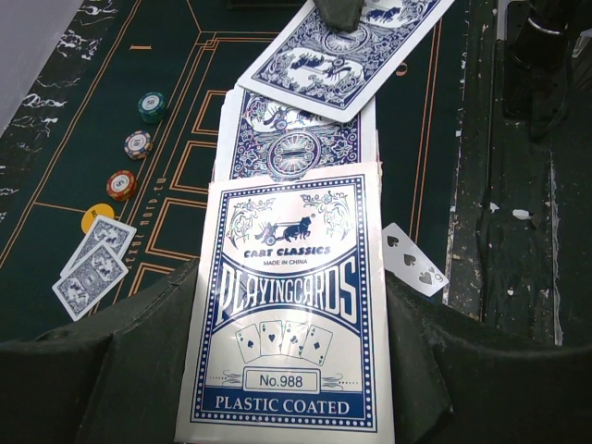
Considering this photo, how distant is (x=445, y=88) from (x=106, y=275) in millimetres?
501

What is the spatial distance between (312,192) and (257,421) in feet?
0.245

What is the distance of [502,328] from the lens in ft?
1.183

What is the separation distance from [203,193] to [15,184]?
12.15 inches

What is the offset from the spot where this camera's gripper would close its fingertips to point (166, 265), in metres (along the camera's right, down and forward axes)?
(-0.148, 0.032, 0.295)

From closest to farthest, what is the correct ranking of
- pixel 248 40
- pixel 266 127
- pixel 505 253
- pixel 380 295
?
pixel 380 295 < pixel 266 127 < pixel 505 253 < pixel 248 40

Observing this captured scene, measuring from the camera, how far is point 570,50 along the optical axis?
450 mm

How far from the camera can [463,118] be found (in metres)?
0.457

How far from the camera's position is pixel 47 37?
0.649 m

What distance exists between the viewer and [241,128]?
6.08 inches

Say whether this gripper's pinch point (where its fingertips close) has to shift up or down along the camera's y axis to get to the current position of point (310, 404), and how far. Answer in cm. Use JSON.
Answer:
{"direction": "down", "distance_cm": 3.2}

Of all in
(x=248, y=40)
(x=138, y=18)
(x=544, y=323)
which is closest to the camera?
(x=544, y=323)

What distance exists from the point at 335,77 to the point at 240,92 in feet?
0.143

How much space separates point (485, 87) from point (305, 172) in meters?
0.448

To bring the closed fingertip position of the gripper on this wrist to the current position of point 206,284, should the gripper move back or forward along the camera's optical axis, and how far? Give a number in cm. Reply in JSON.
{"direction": "back", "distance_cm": 2.4}

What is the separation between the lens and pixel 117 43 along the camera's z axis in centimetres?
62.9

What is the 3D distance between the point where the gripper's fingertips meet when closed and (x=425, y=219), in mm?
308

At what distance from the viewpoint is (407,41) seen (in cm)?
14.1

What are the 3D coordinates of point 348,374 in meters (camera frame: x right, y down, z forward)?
(0.017, 0.042, 0.102)

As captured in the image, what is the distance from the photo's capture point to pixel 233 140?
15.3 cm

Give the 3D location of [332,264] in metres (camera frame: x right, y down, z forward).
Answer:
(0.014, 0.013, 0.116)

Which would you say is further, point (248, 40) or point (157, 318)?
point (248, 40)

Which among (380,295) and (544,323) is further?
(544,323)

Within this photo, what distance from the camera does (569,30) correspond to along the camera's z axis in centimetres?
39.8

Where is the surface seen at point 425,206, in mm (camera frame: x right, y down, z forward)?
(158, -21, 419)

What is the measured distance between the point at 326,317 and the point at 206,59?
565mm

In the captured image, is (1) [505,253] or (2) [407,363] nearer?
(2) [407,363]
